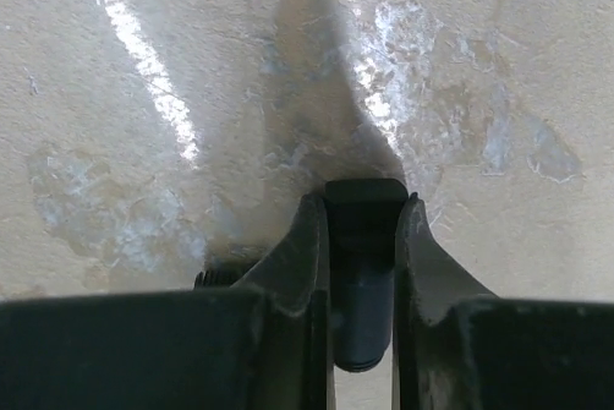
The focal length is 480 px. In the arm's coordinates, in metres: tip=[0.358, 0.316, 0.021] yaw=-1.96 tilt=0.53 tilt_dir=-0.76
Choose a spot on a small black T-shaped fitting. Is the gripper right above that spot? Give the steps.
Small black T-shaped fitting: pixel (365, 263)
Going straight down, the gripper lands at: (360, 193)
Gap right in the image ≈ -0.003 m
Gap up in the image ≈ -0.010 m
Image right, in the arm's axes = (cos(yaw), sin(yaw)) = (cos(-1.96), sin(-1.96)) = (-0.379, -0.925)
Image up, in the arm's axes = (-sin(yaw), cos(yaw)) = (0.925, -0.379)
Move = gap right × image right + gap up × image up = -0.003 × (-0.379, -0.925) + (-0.010) × (0.925, -0.379) = (-0.008, 0.007) m
Goal = tip + move = (0.358, 0.316) + (-0.008, 0.007) = (0.350, 0.323) m
Length of the move = √((-0.008)² + 0.007²) = 0.011 m
Lined up (within 0.02 m)? 0.011 < 0.02, so yes
